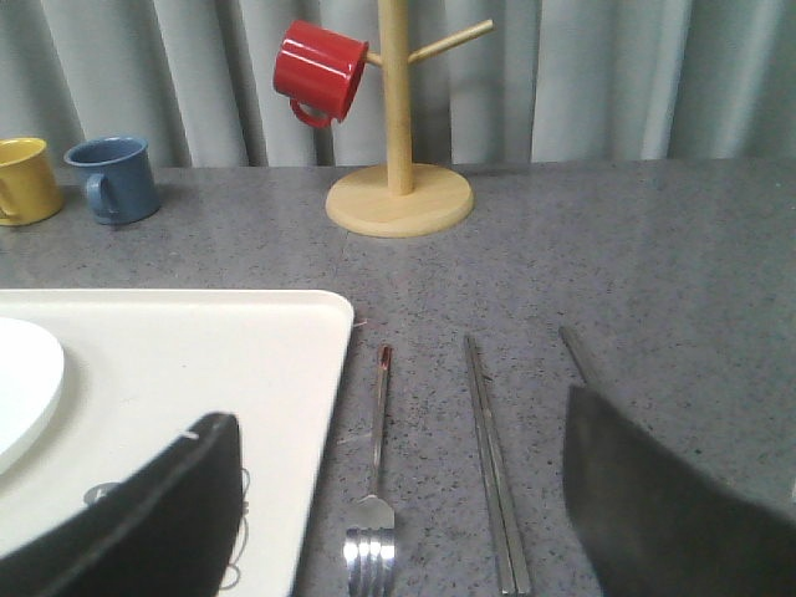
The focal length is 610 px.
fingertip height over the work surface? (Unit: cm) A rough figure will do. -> 18 centimeters
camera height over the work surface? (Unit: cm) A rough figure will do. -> 27 centimeters
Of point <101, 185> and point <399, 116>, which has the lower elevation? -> point <101, 185>
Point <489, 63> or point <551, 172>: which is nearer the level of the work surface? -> point <551, 172>
